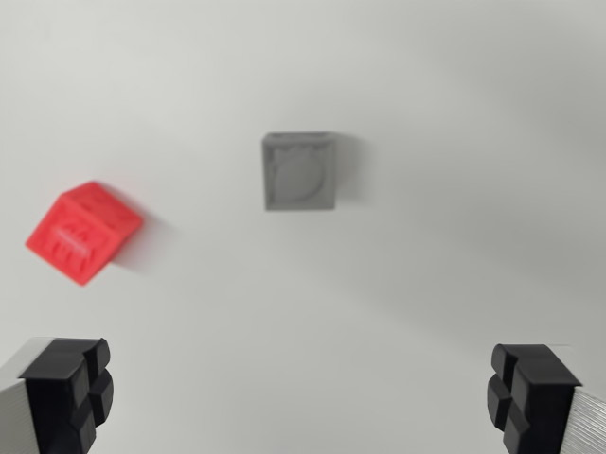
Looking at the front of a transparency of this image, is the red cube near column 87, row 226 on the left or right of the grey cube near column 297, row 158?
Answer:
left
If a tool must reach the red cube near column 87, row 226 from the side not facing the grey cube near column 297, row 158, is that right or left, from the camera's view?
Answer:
left
